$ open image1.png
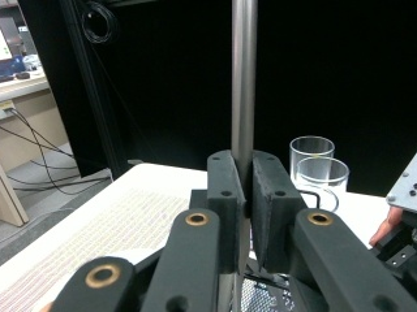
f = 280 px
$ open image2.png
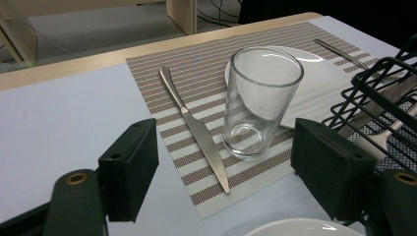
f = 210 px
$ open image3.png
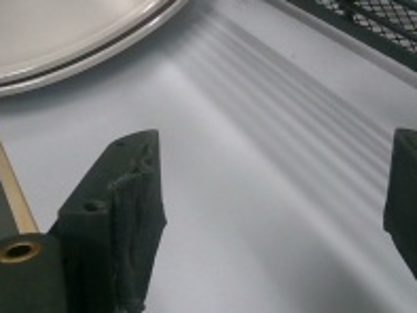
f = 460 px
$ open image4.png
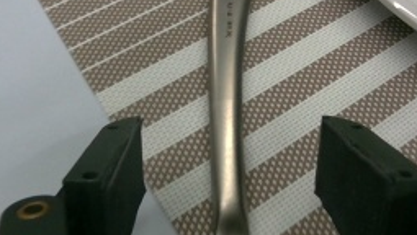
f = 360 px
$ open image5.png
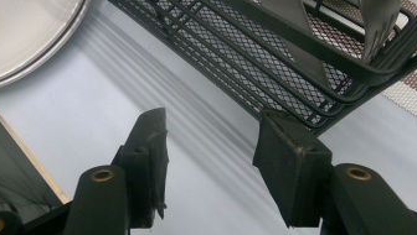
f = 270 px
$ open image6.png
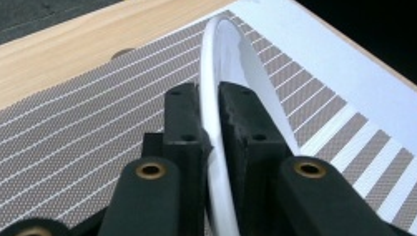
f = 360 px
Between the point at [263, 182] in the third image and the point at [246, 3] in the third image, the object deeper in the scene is the point at [246, 3] in the third image.
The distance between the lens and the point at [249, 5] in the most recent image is 16 in.
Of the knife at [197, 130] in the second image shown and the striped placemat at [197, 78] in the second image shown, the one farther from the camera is the striped placemat.
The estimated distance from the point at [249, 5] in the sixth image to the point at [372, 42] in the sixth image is 31 in.
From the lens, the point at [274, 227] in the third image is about 6 in away.
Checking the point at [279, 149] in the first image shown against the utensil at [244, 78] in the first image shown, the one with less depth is the utensil at [244, 78] in the first image shown.
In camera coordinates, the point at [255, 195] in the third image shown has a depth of 6 in.
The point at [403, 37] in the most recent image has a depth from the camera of 39 in.
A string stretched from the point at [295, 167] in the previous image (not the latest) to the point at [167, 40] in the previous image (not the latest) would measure 5 in.
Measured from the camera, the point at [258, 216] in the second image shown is 8 in away.
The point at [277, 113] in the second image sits 7 in from the camera.
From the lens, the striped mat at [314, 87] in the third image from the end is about 5 in away.
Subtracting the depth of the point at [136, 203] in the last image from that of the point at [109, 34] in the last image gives 10 in.
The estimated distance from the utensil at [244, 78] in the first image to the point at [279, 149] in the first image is 46 in.
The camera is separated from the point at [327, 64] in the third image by 8 in.
